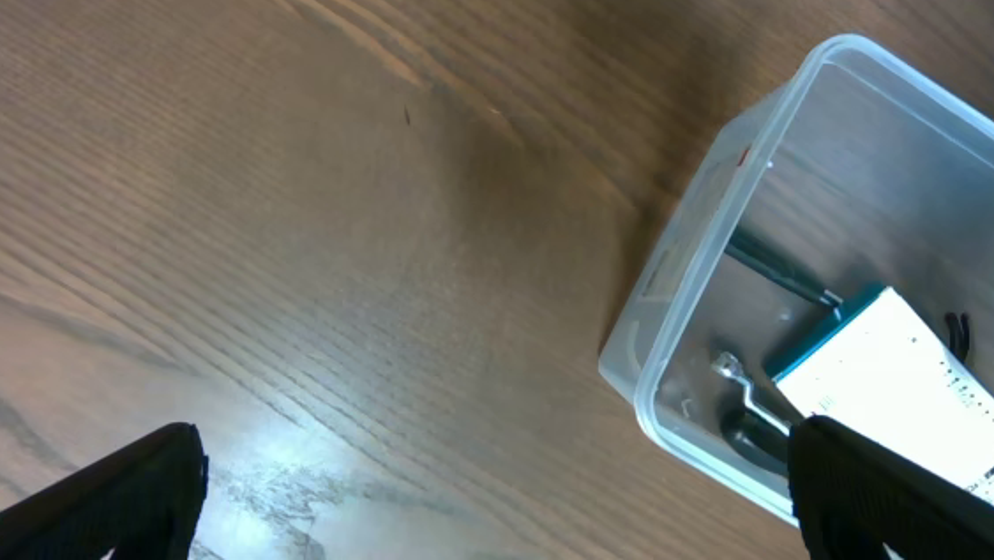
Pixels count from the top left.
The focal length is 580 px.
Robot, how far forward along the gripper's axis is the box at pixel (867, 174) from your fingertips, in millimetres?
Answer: Only counting the approach direction, the box at pixel (867, 174) is forward of the fingertip plane by 256 mm.
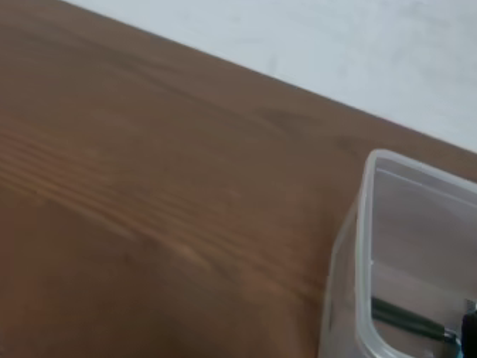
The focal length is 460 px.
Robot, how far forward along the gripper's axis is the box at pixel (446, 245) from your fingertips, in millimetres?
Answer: Only counting the approach direction, the box at pixel (446, 245) is forward of the fingertip plane by 262 mm.
